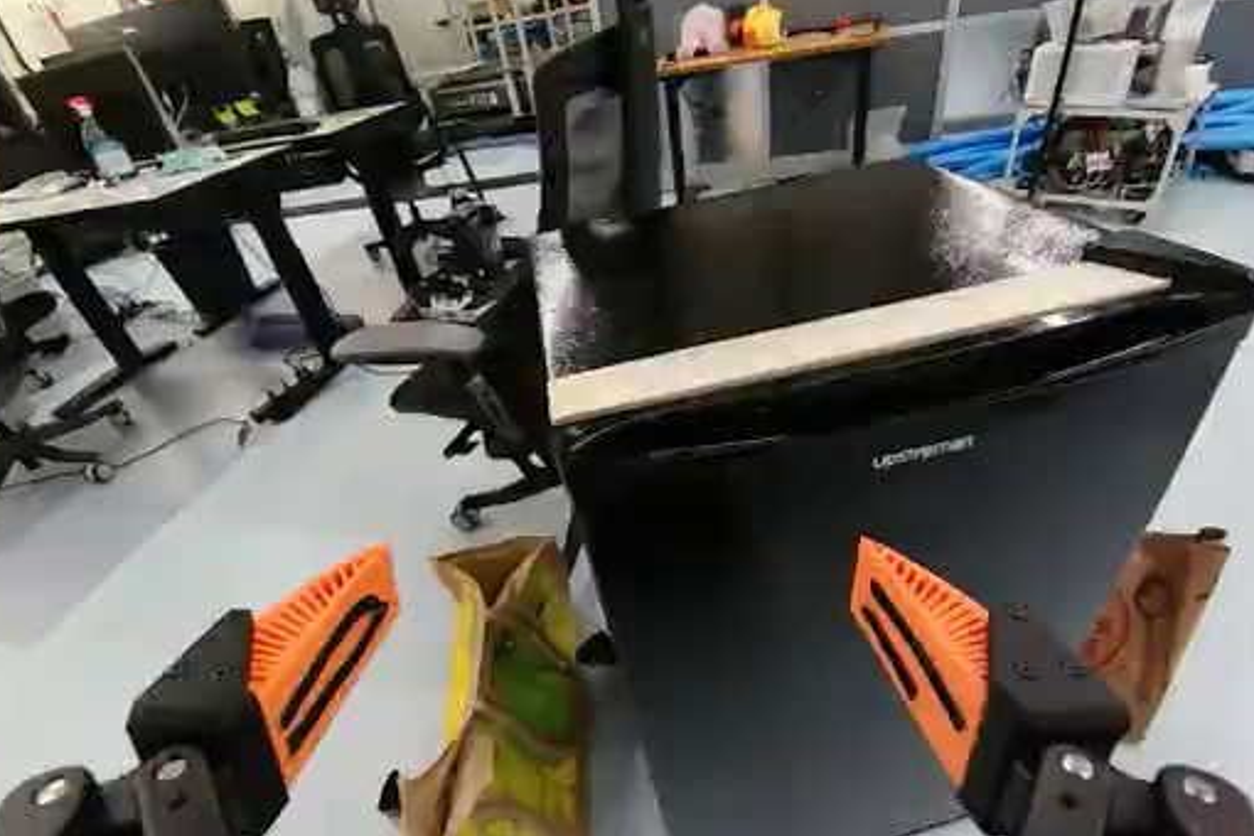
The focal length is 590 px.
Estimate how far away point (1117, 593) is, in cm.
80.5
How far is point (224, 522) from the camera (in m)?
1.599
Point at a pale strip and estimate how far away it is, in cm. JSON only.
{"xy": [866, 333], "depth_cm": 38.7}
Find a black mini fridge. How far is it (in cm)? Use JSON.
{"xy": [805, 367], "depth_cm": 36.8}
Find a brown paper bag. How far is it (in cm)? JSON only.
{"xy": [1144, 628], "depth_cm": 80.5}
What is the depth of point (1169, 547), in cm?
76.7
